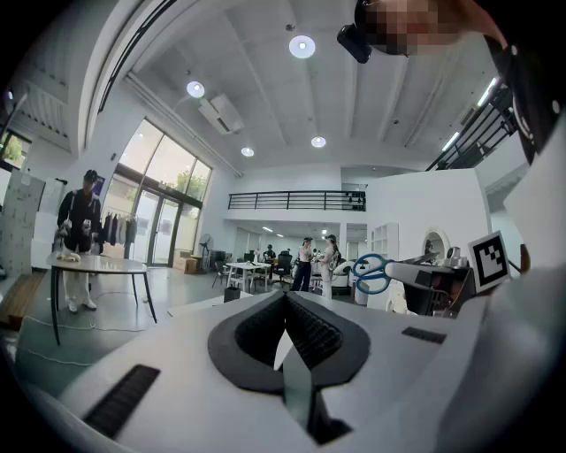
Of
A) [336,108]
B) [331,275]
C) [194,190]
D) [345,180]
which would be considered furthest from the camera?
[345,180]

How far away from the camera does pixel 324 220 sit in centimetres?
467.6

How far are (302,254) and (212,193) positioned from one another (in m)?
4.384

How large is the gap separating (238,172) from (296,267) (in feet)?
16.991

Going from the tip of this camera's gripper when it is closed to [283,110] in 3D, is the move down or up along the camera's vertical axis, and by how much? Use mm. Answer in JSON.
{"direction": "up", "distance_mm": 4102}

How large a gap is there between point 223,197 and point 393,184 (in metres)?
6.154

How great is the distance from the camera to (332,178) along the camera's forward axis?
5077mm

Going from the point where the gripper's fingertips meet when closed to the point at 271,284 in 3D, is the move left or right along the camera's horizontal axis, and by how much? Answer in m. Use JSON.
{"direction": "left", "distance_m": 0.393}

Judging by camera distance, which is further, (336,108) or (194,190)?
(194,190)

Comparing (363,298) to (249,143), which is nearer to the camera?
(363,298)

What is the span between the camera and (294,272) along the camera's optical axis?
130.56 inches

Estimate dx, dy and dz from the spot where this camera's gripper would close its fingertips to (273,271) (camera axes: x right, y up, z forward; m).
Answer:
(-0.313, -1.418, 4.036)

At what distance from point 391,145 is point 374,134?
977 mm

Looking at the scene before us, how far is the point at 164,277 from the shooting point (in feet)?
8.873

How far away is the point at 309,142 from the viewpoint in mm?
5236

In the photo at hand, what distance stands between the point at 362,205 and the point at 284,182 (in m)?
3.308

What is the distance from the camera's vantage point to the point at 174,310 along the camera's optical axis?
0.576 m

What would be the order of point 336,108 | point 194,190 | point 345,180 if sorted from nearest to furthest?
point 336,108 < point 194,190 < point 345,180

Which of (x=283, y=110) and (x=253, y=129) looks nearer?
(x=283, y=110)

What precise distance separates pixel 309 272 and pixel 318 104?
5439mm

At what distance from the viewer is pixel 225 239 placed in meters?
5.902

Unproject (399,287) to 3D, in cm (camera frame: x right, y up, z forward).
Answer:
(170.4, -92.1, 148.8)

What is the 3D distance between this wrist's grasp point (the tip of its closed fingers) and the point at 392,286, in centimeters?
238.0

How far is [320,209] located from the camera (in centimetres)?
490.9

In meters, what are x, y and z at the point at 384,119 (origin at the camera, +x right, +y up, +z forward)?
(3.869, 4.053, 3.571)

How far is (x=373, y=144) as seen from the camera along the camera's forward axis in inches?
185.26

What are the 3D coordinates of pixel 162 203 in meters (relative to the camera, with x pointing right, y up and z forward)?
(-3.899, 0.723, 3.413)
